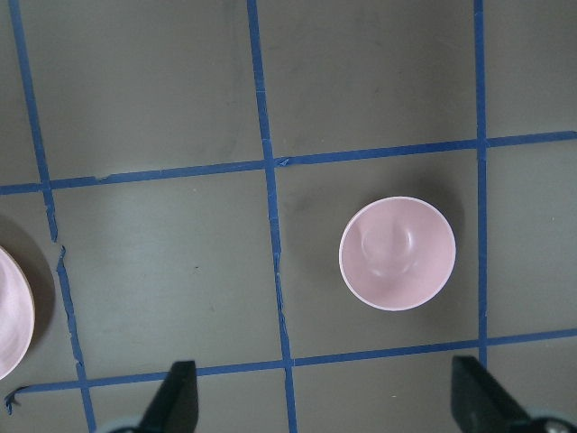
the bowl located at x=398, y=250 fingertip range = 334 millimeters
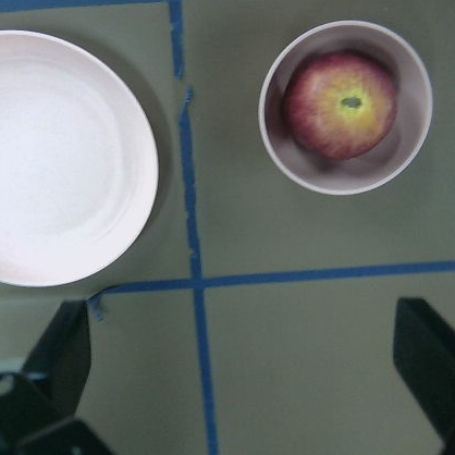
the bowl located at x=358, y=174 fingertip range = 251 millimeters
